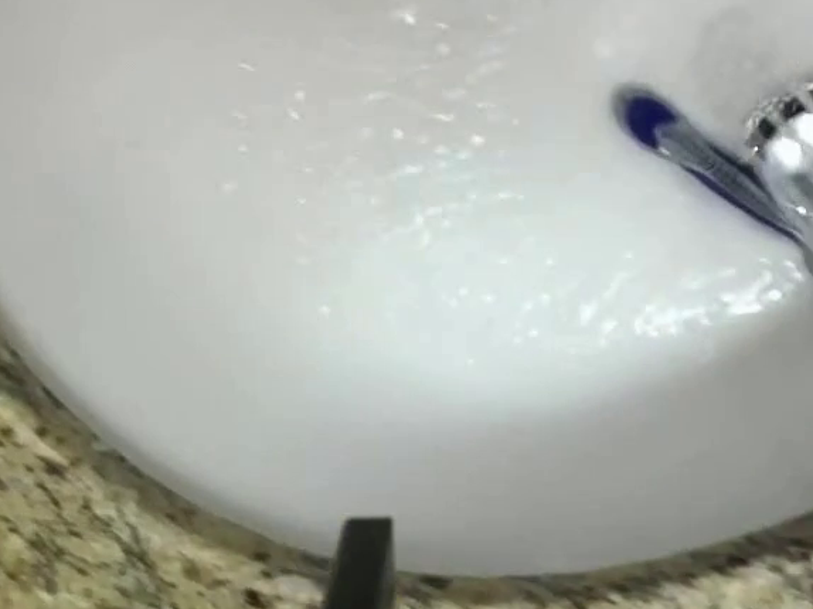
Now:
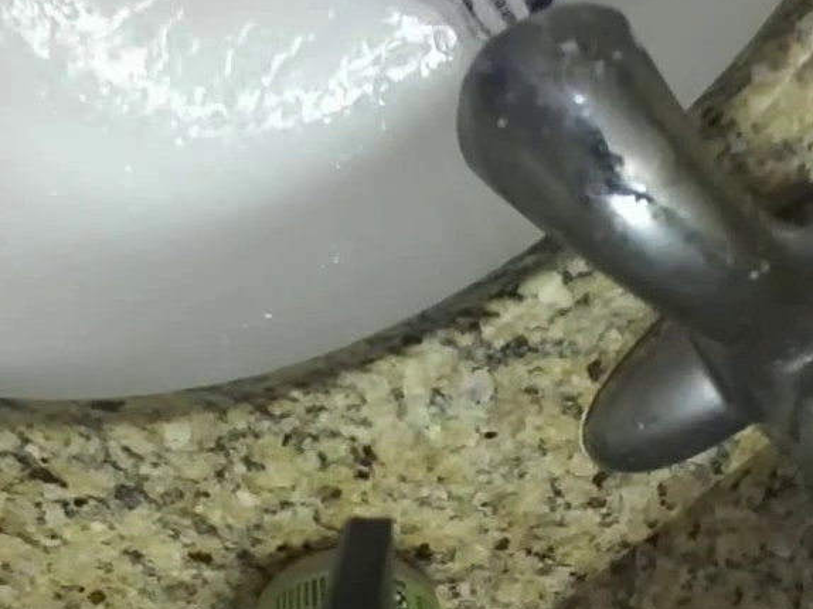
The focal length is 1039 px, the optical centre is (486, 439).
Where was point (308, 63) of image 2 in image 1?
[645, 281]
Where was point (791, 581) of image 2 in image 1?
out of view
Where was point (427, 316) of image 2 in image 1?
[754, 540]
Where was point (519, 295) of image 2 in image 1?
out of view
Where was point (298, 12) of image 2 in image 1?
[647, 236]
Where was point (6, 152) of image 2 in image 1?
[373, 338]
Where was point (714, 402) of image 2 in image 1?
out of view
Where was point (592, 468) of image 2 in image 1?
out of view
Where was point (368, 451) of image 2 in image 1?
out of view
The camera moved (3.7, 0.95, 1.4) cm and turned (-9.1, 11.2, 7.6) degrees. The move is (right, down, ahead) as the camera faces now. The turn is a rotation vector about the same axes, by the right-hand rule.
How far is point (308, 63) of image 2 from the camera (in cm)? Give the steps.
In image 1: (645, 281)
Lens distortion: small
Corrected for the turn = (645, 281) rotated by (9.1, -11.2, -7.6) degrees = (409, 102)
Parallax in x = 409 - 308 = 101 px
Pixels from centre = 409 - 486 = -77 px
Depth = (focal length * move right - pixels from centre * move ahead) / parallax = (1039 * 3.7 - (-77) * 1.4) / 101 = (3844.3 - (-107.8)) / 101 = 3952.1 / 101 = 39.1 cm
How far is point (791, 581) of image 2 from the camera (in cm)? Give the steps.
In image 1: out of view, so can't triangulate
Estimated depth: about 32.4 cm
